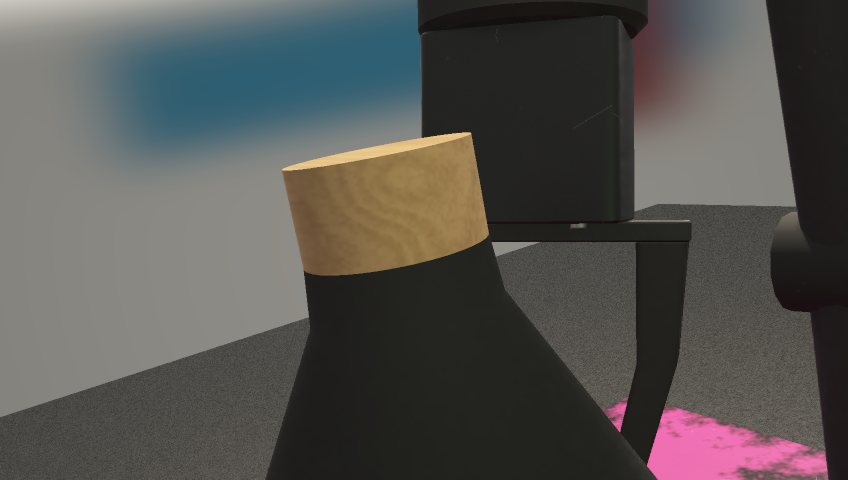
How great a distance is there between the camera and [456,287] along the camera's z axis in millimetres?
117

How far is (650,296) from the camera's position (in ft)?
0.76

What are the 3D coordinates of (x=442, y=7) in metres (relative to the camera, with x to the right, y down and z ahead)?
(0.005, -0.066, 0.232)

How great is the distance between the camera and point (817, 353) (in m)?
0.45

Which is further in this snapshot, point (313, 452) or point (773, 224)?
point (773, 224)

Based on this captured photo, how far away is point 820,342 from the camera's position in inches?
17.52

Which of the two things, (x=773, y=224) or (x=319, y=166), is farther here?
(x=773, y=224)

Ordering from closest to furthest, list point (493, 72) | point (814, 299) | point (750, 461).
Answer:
1. point (493, 72)
2. point (814, 299)
3. point (750, 461)

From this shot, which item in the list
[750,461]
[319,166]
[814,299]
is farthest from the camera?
[750,461]

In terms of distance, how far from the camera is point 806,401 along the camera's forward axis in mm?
2498

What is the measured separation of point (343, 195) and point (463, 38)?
13.4 cm

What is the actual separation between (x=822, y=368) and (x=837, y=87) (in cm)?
15.5

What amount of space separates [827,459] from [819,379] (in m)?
0.05

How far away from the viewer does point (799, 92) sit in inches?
16.05

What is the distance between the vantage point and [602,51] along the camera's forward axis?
22.2 cm

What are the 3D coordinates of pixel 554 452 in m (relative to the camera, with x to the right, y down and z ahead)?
(0.018, 0.030, 0.115)

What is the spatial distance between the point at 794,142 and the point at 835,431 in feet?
0.54

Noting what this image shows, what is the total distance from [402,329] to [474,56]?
0.449 ft

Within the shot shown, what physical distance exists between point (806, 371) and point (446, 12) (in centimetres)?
283.4

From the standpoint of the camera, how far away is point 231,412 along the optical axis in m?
3.38

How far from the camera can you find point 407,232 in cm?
11.4

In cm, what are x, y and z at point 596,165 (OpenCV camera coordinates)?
(4.8, -2.1, 22.4)
